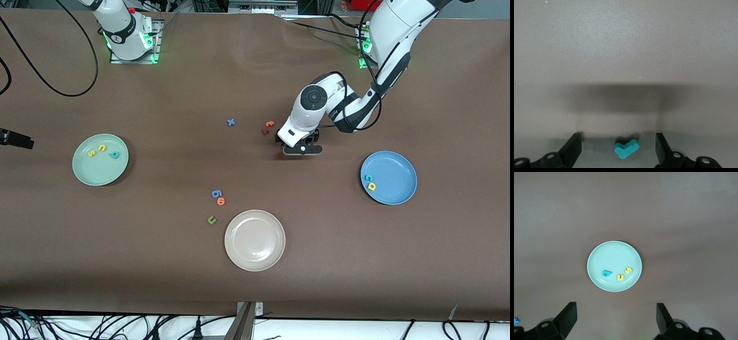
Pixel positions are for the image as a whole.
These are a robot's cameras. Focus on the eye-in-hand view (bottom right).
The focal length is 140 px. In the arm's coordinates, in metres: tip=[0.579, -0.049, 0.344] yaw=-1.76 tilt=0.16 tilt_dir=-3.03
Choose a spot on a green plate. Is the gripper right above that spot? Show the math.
Green plate: at (615, 254)
Spot straight below the gripper: (618, 248)
Gap right in the picture: about -0.010 m
Gap up in the picture: about -0.023 m
Picture right, in the arm's axes = (cos(yaw), sin(yaw)) = (cos(-1.76), sin(-1.76)) = (-0.188, -0.982)
Picture up, in the arm's axes = (-sin(yaw), cos(yaw)) = (0.982, -0.188)
Move = gap right * picture right + gap up * picture up = -0.010 * (-0.188, -0.982) + (-0.023) * (0.982, -0.188) = (-0.021, 0.014) m
Goal = tip + move = (0.579, -0.049) + (-0.021, 0.014) = (0.558, -0.035) m
Length of the move = sqrt((-0.021)^2 + 0.014^2) = 0.025 m
Lined up (within 0.02 m)? 0.025 >= 0.02, so no
